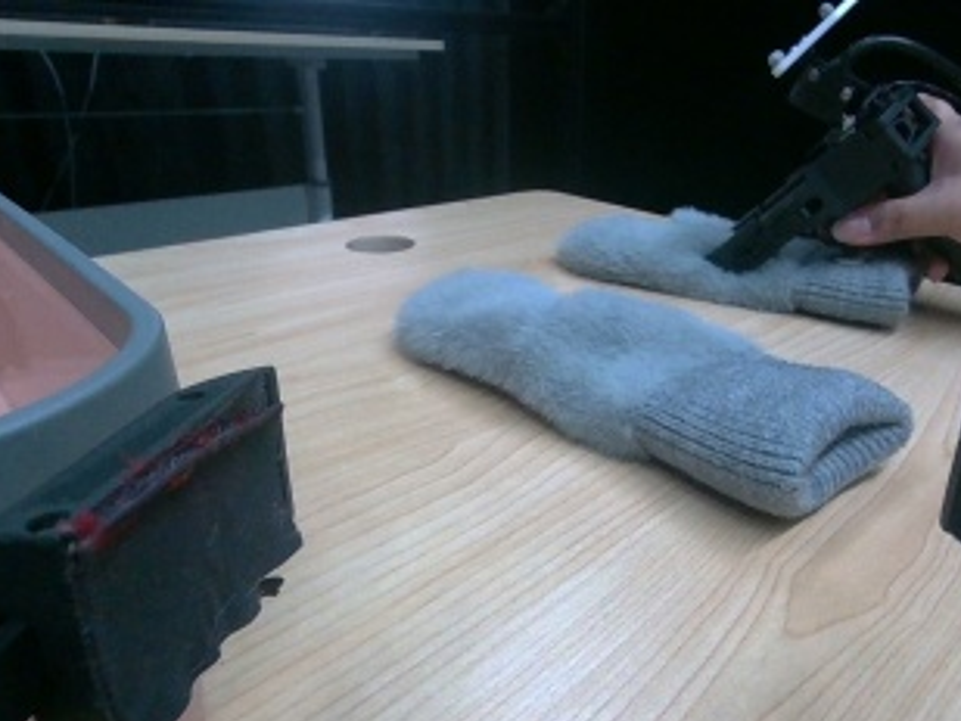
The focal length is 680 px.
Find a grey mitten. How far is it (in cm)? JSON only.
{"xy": [642, 380], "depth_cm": 25.4}
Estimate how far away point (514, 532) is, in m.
0.207
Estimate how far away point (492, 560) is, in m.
0.195
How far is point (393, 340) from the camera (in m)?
0.341
